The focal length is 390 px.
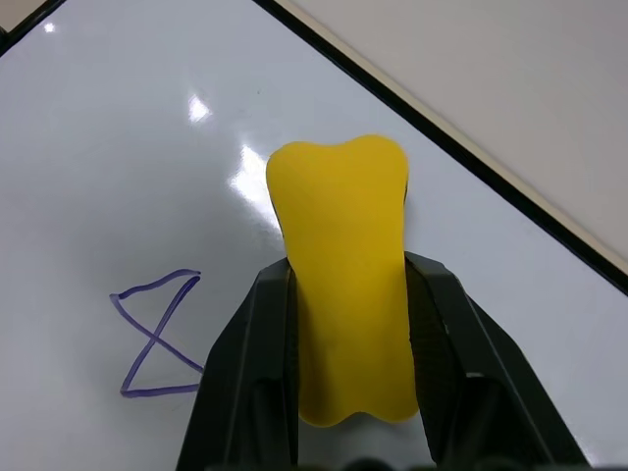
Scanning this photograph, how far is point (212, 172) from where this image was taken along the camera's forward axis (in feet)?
0.424

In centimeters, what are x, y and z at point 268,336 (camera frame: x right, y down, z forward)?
(-0.7, 1.8, 6.8)

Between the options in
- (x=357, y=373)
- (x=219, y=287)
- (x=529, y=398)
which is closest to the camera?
(x=529, y=398)

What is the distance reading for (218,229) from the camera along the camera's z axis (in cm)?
12.5

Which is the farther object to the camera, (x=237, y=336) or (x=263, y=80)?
(x=263, y=80)

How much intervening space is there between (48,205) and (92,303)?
38 mm

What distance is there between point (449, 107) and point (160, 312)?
114 millimetres

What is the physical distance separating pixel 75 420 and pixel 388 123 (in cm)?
13.2

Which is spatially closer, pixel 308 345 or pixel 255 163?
pixel 308 345

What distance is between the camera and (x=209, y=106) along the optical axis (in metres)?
0.134

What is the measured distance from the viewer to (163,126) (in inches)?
5.26

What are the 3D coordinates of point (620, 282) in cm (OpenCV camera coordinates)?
(9.2, 1.4, 11.3)

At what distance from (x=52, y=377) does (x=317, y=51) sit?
0.135 m

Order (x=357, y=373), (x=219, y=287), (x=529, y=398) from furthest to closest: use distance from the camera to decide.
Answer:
(x=219, y=287) > (x=357, y=373) > (x=529, y=398)

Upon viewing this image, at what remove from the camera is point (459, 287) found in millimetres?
76

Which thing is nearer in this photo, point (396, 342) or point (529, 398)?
point (529, 398)

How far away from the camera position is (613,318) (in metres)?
0.111

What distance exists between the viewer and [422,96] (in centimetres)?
12.9

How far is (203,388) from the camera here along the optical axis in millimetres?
62

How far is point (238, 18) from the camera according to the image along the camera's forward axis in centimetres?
13.9

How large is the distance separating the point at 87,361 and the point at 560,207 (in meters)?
0.153

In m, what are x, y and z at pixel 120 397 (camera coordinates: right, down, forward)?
(-0.056, 0.048, 0.114)
